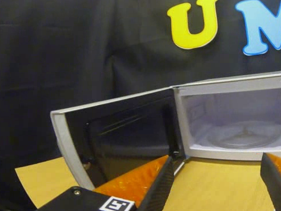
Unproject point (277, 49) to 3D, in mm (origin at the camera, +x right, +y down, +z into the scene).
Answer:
(535, -256, 571)

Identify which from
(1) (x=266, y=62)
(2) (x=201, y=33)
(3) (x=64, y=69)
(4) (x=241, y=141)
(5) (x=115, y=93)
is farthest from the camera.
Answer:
(5) (x=115, y=93)

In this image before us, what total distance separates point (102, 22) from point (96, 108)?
1102mm

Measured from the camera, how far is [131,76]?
3.809 feet

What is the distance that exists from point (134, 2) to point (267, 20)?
2.859ft

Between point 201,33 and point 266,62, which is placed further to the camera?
point 201,33

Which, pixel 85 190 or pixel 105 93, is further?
pixel 105 93

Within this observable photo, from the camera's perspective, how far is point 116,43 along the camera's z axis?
47.92 inches

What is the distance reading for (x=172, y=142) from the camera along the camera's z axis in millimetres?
445

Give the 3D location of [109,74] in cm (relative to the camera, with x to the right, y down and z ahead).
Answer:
(-21.1, -21.7, 120.3)

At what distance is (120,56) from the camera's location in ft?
3.935

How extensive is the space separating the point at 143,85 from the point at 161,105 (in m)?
0.707

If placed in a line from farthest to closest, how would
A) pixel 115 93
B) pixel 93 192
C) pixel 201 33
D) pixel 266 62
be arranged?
pixel 115 93, pixel 201 33, pixel 266 62, pixel 93 192

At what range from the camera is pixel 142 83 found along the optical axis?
1110 millimetres

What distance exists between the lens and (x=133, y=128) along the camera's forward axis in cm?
33.8

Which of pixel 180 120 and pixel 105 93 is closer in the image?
pixel 180 120

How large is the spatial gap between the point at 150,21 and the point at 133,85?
456 millimetres

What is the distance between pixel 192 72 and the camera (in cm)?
87.1

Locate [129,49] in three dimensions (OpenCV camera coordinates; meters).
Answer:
(-0.088, -0.392, 1.141)

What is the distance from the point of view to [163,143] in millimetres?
418

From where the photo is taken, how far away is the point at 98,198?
0.292 feet

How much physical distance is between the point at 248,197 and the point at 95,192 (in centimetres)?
30.3

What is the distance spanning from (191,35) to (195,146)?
2.133ft
